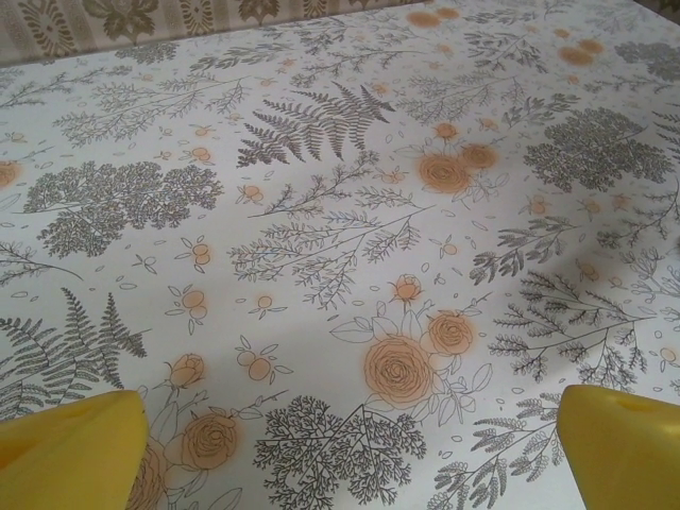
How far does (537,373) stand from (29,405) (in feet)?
0.904

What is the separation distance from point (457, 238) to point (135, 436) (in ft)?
0.821

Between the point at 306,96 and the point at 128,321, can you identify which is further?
the point at 306,96

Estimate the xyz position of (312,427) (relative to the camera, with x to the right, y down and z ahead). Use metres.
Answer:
(-0.016, 0.089, 0.214)

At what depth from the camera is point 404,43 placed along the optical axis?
45.8 centimetres

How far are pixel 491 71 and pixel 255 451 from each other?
1.397ft

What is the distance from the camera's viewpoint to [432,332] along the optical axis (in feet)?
0.828

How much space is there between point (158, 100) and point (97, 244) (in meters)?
0.159

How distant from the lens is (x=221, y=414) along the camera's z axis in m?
0.213

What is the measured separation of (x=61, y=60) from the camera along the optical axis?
0.382m

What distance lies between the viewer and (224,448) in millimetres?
204

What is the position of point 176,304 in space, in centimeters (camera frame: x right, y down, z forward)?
(-10.0, 2.9, 24.8)

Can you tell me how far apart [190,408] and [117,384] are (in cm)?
4.2

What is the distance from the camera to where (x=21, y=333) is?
0.751 feet

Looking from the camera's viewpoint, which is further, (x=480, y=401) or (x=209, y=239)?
(x=209, y=239)

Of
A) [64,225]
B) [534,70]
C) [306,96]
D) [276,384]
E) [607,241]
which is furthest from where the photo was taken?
[534,70]

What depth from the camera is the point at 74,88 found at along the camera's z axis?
0.360 meters

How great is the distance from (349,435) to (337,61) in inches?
14.17

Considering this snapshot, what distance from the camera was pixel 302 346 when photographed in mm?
239

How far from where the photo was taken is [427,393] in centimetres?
23.0

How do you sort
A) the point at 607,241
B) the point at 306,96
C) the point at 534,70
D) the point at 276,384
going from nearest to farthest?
the point at 276,384 < the point at 607,241 < the point at 306,96 < the point at 534,70

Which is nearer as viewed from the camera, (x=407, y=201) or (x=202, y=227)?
(x=202, y=227)

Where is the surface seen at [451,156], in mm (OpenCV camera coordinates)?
(91, -84, 350)
